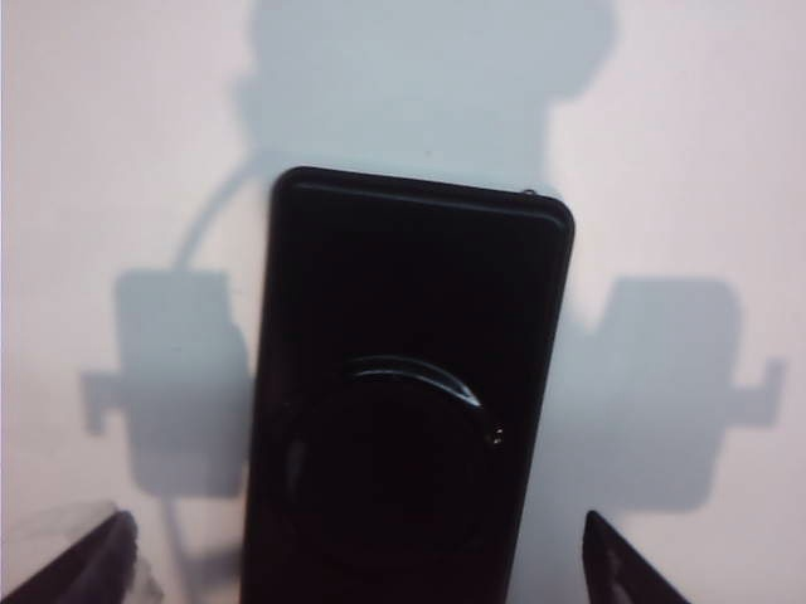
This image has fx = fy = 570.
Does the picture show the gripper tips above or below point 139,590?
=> Above
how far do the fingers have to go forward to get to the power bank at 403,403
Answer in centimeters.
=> Around 4.0 cm
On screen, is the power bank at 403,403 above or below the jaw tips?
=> Above
